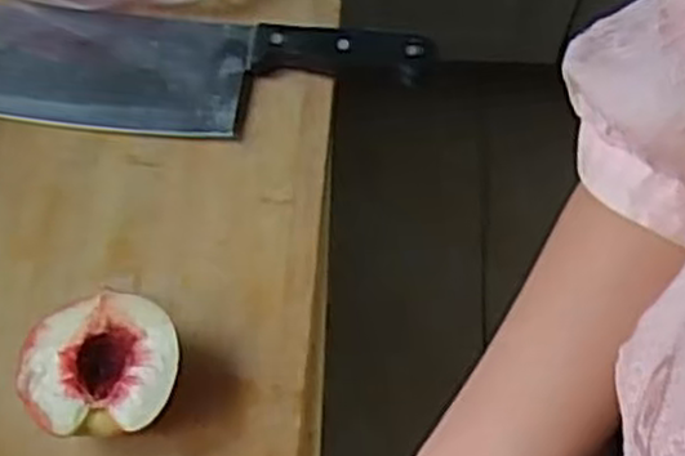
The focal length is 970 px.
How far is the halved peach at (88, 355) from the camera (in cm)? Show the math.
Opposite edges: (19, 363), (180, 363)
Physical size ≈ 8.3 cm
Size in the image = 180 - 19 = 161 px
Distance from the camera = focal length · physical size / size in the image = 970 · 8.3 / 161 = 50.0 cm
